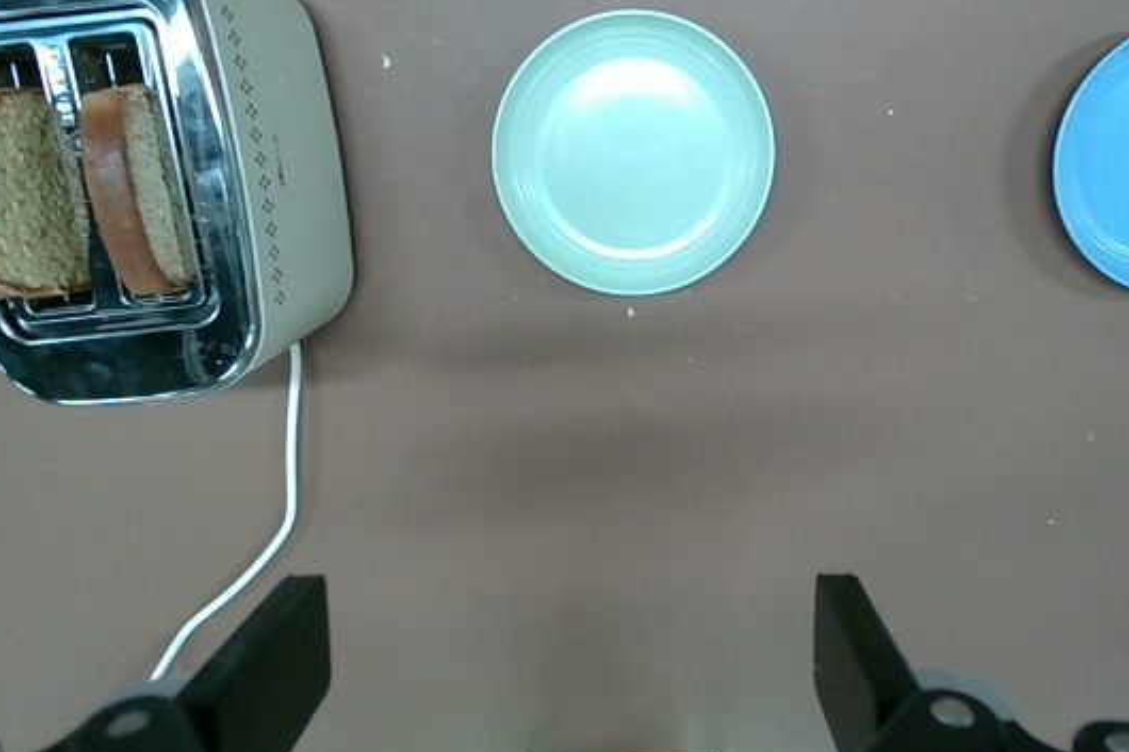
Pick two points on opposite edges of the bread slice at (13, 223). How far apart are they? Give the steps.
Physical size: about 10.6 cm
Edges: (13, 90), (13, 297)
Size in the image = 297 - 90 = 207 px
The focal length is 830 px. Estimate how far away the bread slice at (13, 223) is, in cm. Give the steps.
Depth = focal length * physical size / size in the image = 830 * 10.6 / 207 = 42.5 cm
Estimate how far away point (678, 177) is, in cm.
60.0
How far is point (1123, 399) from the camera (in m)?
0.639
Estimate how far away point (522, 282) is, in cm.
62.3
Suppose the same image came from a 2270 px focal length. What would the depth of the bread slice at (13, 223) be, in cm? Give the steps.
Depth = focal length * physical size / size in the image = 2270 * 10.6 / 207 = 116.2 cm
